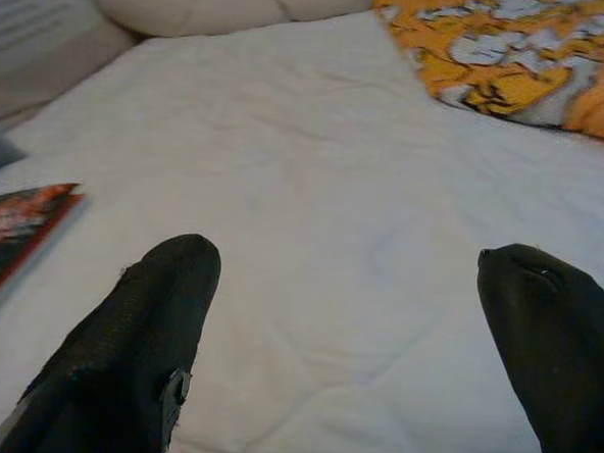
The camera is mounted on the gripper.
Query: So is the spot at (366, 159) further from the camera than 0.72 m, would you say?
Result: No.
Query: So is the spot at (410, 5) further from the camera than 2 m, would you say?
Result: No.
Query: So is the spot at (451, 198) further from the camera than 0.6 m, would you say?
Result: No.
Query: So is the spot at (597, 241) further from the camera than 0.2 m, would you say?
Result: Yes.
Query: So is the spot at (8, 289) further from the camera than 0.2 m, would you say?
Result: Yes.
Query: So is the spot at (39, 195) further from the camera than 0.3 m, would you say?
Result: Yes.
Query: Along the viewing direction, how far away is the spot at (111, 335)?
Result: Approximately 0.062 m.
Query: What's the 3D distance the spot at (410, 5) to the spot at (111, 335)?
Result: Approximately 1.201 m.
